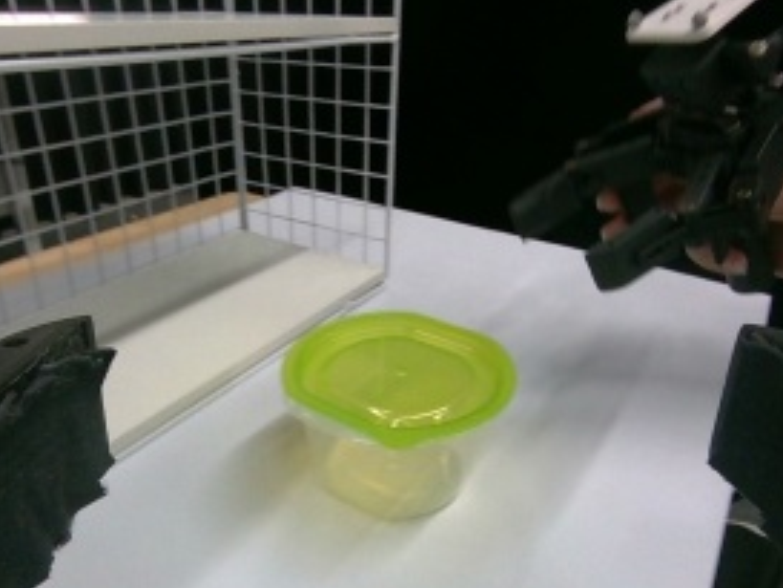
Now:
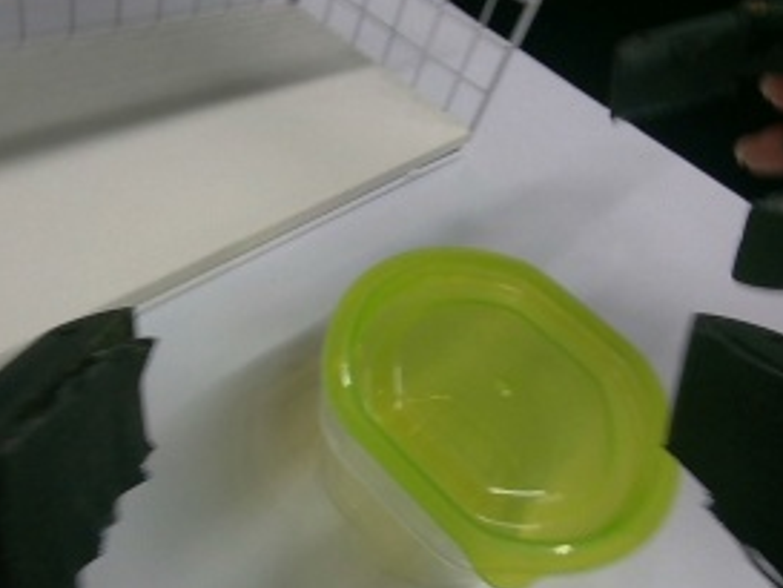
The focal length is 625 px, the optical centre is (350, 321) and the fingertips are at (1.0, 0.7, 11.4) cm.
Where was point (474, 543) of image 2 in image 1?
[383, 433]
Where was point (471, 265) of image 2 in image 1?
[368, 321]
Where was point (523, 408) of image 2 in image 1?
[414, 378]
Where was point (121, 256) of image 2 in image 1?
[156, 390]
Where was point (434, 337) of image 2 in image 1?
[354, 362]
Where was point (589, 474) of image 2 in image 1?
[462, 394]
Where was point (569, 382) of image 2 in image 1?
[443, 360]
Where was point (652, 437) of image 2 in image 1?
[498, 366]
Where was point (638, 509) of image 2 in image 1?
[491, 395]
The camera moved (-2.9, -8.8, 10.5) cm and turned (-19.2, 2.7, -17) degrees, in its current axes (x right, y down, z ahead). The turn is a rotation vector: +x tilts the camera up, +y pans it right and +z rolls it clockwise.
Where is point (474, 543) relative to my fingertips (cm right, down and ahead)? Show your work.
Match in image 1: (383, 433)
Lens distortion: small
With the camera's turn undone = (383, 433) rotated by (19.2, -2.7, 17) degrees = (351, 225)
Parallax in y = 225 - 543 = -318 px
Pixels from centre = 225 - 321 = -96 px
Depth = (focal length × move down - pixels from centre × move ahead) / parallax = (625 × (-8.8) - (-96) × 10.5) / (-318) = (-5500 - (-1008)) / (-318) = -4492 / (-318) = 14.1 cm
Right of the camera = (x - centre x) × depth / focal length = (474 - 350) × 14.1 / 625 = 2.8 cm
Down from the camera = (y - centre y) × depth / focal length = (543 - 321) × 14.1 / 625 = 5.0 cm
Offset = (right, down, depth) - fingertips = (2.8, 5.0, 14.1) - (1.0, 0.7, 11.4) = (1.8, 4.3, 2.7) cm
Is that point where the fingertips would close? no
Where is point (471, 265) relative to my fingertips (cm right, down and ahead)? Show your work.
Match in image 1: (368, 321)
Lens distortion: small
With the camera's turn undone = (368, 321) rotated by (19.2, -2.7, 17) degrees = (370, 108)
Parallax in y = 108 - 265 = -157 px
Pixels from centre = 108 - 321 = -213 px
Depth = (focal length × move down - pixels from centre × move ahead) / parallax = (625 × (-8.8) - (-213) × 10.5) / (-157) = (-5500 - (-2236.5)) / (-157) = -3263.5 / (-157) = 20.8 cm
Right of the camera = (x - centre x) × depth / focal length = (471 - 350) × 20.8 / 625 = 4.0 cm
Down from the camera = (y - centre y) × depth / focal length = (265 - 321) × 20.8 / 625 = -1.9 cm
Offset = (right, down, depth) - fingertips = (4.0, -1.9, 20.8) - (1.0, 0.7, 11.4) = (3.0, -2.6, 9.4) cm
Is that point where the fingertips would close? no
